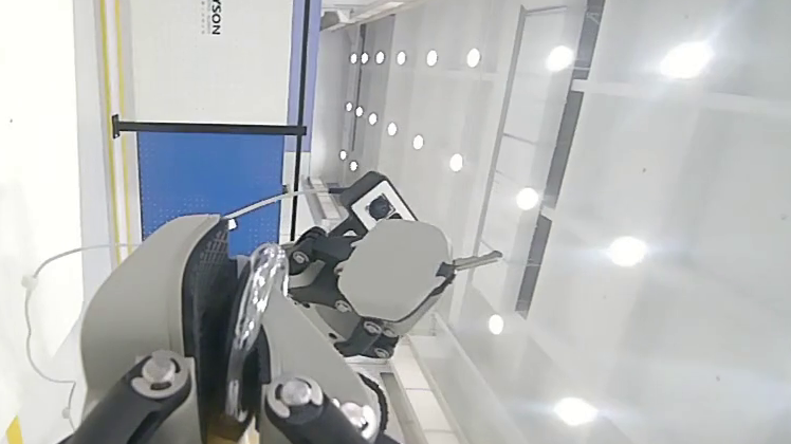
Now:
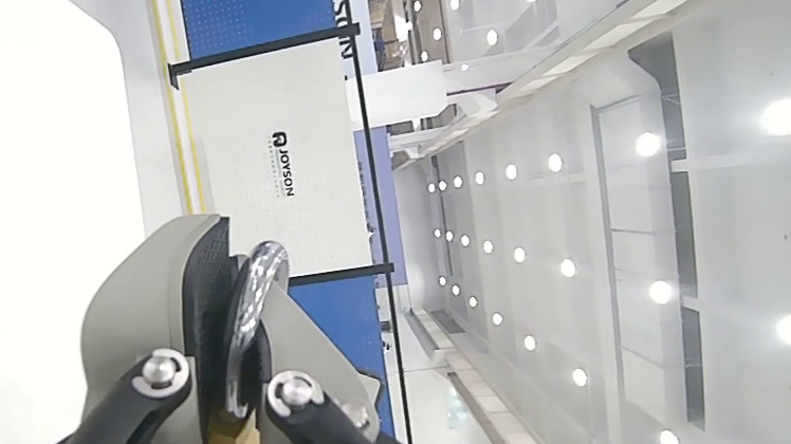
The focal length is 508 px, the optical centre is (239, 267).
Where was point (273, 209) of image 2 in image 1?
[195, 47]
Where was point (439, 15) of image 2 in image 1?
out of view
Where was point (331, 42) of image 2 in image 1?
out of view
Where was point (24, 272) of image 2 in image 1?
out of view
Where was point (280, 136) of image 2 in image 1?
out of view
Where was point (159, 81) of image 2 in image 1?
out of view
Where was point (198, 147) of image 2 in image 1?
out of view
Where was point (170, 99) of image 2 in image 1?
out of view
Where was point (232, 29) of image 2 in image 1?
out of view
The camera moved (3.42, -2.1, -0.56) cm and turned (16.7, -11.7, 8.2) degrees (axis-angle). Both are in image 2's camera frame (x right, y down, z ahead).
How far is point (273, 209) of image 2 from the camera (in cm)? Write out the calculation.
In image 1: (195, 47)
Lens distortion: small
With the camera's turn undone = (195, 47) rotated by (-16.7, 11.7, -8.2) degrees = (280, 208)
Disparity in x = 280 - 273 = 7 px, too small to triangulate
Depth ~ 311.2 cm
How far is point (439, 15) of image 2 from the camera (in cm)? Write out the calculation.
In image 1: out of view, so can't triangulate
Depth ~ 727.7 cm
